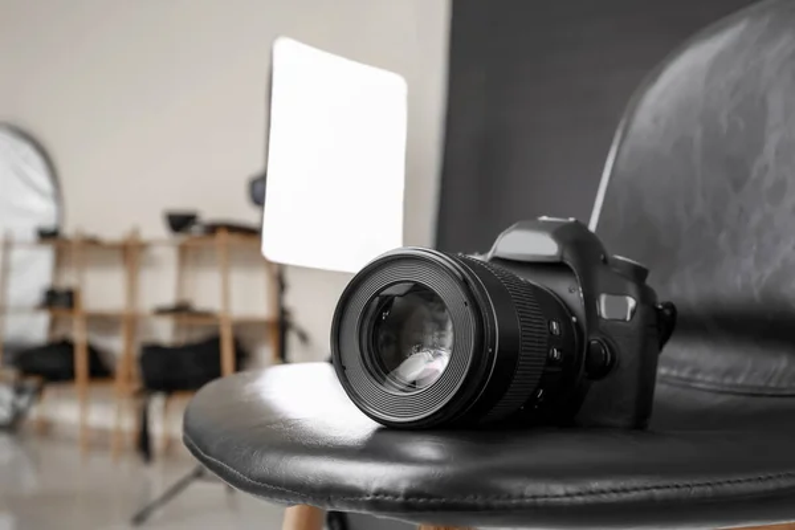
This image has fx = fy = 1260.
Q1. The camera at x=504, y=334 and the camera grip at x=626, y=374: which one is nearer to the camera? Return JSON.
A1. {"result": "camera"}

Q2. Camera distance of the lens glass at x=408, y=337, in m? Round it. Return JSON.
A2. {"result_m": 0.61}

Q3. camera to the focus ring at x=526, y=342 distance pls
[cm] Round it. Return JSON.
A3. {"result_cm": 59}

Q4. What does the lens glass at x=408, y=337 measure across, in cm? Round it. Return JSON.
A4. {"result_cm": 5}

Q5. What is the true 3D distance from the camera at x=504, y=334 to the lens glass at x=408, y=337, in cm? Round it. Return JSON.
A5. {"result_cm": 6}

